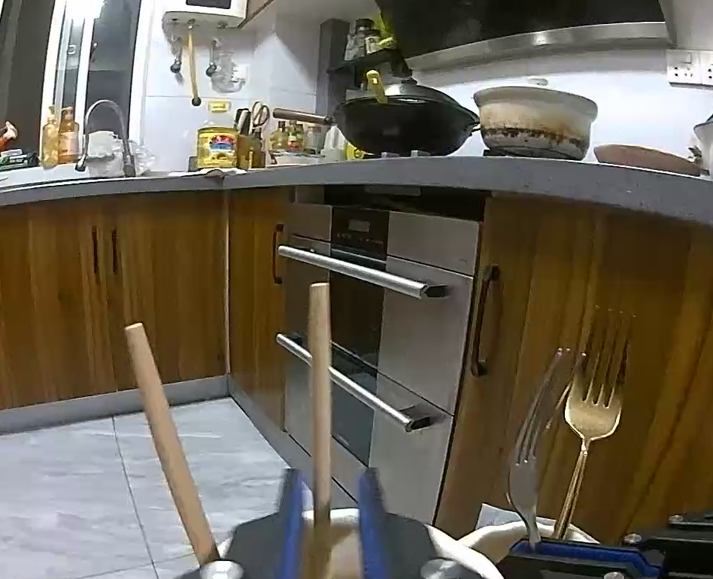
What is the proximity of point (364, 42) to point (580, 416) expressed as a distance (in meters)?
1.646

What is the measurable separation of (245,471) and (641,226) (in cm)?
111.7

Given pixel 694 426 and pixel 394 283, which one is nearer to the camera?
pixel 694 426

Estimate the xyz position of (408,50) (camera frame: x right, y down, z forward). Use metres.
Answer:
(0.179, -0.794, 1.380)

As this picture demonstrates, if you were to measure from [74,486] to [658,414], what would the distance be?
1.274 m

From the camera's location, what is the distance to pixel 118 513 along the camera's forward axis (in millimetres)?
916

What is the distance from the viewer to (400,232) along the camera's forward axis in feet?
2.448

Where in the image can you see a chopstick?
(318, 407)

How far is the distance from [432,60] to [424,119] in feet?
1.558

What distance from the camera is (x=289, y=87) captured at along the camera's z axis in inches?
71.04

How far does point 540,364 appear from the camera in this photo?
52.8 cm

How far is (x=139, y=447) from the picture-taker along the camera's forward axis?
3.992ft

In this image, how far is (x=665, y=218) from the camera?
1.264ft

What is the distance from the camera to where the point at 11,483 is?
0.926m

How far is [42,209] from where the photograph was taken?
1.131 metres

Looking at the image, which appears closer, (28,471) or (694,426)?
(694,426)

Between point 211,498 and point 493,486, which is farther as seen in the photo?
point 211,498

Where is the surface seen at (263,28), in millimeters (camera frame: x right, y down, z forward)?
(-377, -1167, 1785)
